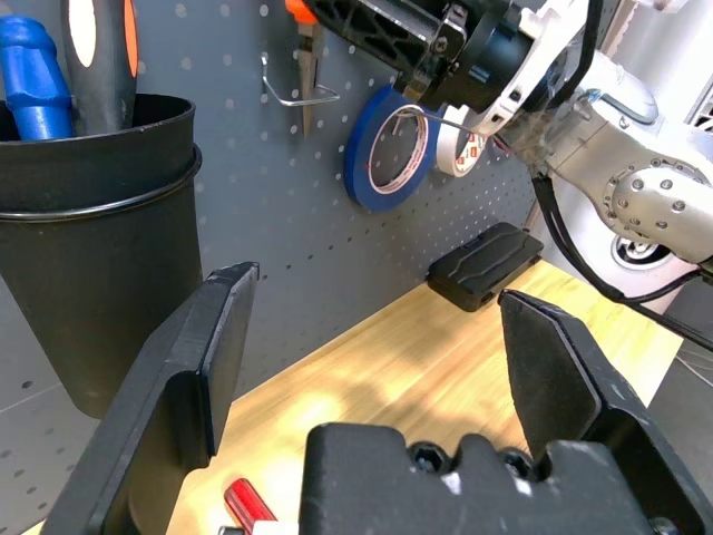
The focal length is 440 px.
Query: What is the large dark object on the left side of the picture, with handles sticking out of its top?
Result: A black bin
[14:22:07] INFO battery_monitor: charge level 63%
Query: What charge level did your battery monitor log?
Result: The battery monitor logged a charge level of 63%.
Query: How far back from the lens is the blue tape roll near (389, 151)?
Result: 15.3 inches
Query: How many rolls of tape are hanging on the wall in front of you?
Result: Two rolls
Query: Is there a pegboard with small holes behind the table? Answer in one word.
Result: Yes
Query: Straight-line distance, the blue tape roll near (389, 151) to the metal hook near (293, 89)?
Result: 4.8 inches
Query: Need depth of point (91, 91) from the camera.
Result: 6.7 inches
